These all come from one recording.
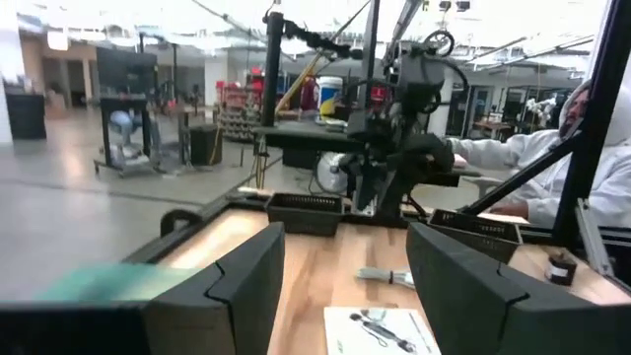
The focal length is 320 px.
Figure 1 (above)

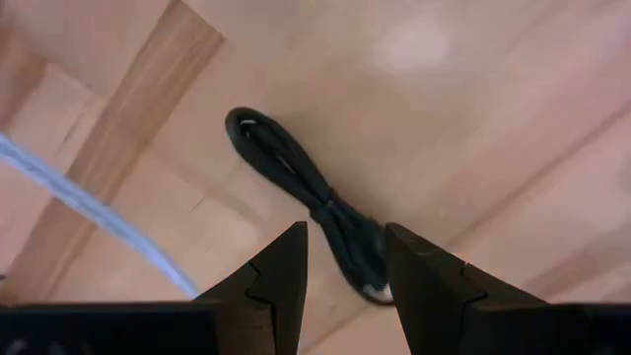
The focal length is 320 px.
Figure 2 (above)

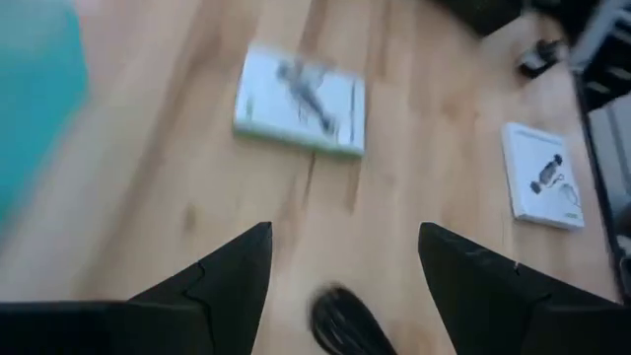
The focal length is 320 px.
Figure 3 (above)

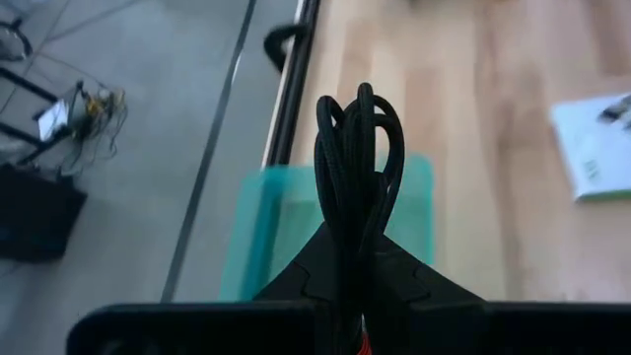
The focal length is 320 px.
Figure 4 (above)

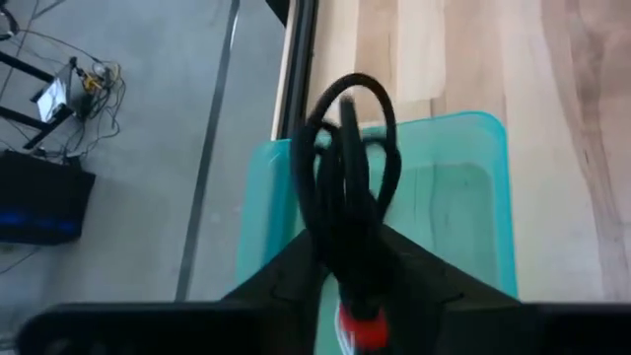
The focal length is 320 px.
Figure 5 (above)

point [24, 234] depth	188.6 cm
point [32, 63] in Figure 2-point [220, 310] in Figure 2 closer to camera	Point [220, 310] in Figure 2
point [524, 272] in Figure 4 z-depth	24.2 cm
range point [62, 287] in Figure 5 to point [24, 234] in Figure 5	38.9 cm
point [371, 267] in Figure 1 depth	50.9 cm
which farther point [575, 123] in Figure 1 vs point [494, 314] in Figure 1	Point [575, 123] in Figure 1
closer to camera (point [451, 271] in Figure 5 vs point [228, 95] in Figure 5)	Point [451, 271] in Figure 5
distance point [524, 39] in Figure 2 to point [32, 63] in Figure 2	18.1 cm
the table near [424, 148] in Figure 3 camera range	32.7 cm
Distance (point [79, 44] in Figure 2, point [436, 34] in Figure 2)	12.9 cm
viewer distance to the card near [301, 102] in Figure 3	27.9 cm
